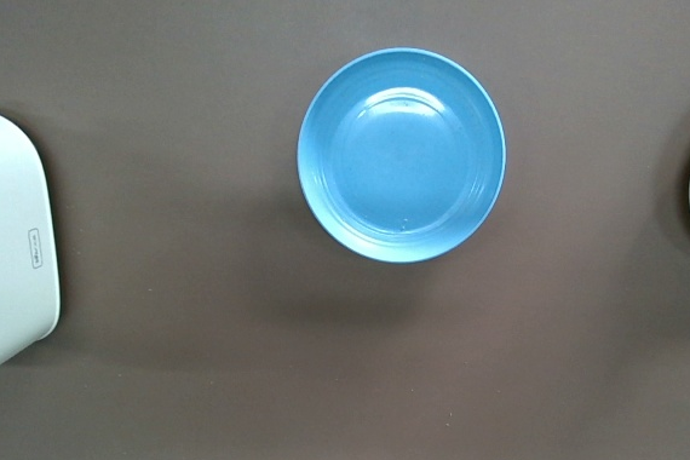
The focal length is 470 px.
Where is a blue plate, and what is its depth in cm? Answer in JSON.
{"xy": [401, 148], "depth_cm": 46.2}
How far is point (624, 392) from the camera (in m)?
0.593
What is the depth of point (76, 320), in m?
0.512
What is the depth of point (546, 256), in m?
0.519
